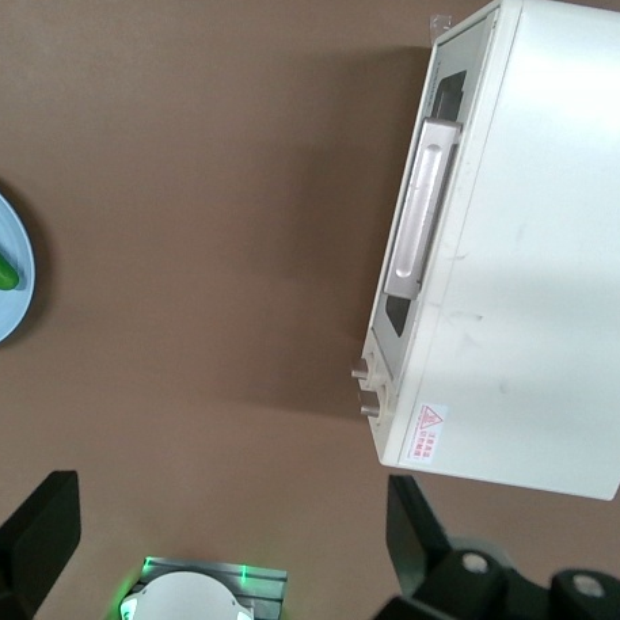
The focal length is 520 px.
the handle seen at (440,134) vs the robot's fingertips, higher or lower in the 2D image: Higher.
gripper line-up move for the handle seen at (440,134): Right: 125 mm / up: 138 mm.
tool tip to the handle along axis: 234 mm.
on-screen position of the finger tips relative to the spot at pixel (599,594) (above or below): Above.
